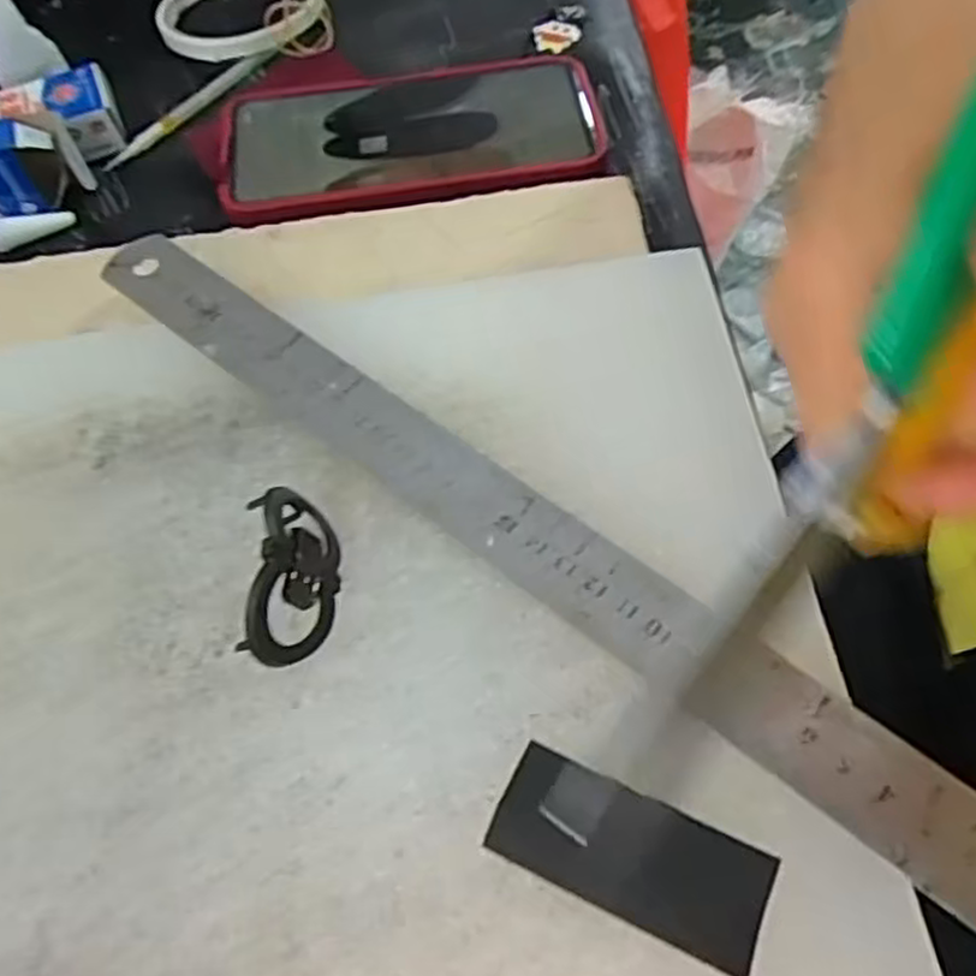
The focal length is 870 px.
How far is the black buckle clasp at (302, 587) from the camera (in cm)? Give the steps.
Opposite edges: (289, 488), (275, 668)
Physical size across the line of sight ≈ 4.6 cm
Size in pixels = √((289 - 275)² + (668 - 488)²) = 181 px
Distance from the camera = focal length × physical size / size in pixels = 870 × 4.6 / 181 = 22.1 cm
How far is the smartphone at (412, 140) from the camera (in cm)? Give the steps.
Opposite edges: (220, 165), (600, 118)
Physical size across the line of sight ≈ 16.8 cm
Size in pixels = √((600 - 220)² + (165 - 118)²) = 383 px
Distance from the camera = focal length × physical size / size in pixels = 870 × 16.8 / 383 = 38.2 cm
